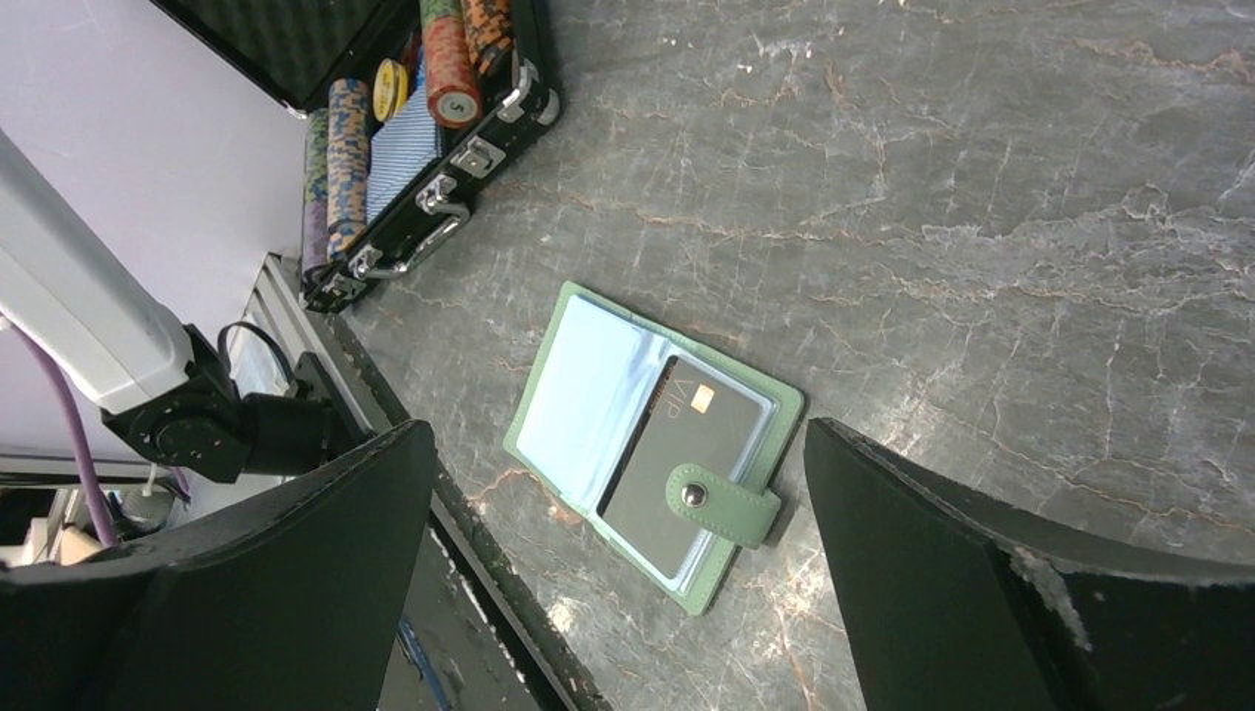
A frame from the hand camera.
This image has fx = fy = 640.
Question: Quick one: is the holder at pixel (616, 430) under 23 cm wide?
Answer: yes

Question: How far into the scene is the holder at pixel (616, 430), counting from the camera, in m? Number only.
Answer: 0.308

